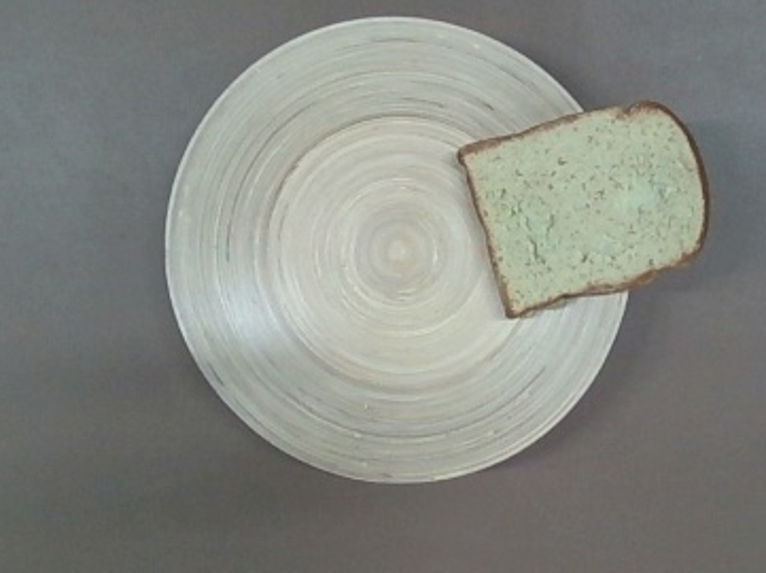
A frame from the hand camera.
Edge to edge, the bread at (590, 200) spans 139 mm.
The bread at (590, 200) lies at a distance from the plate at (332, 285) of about 187 mm.
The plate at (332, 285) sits 565 mm from the camera.
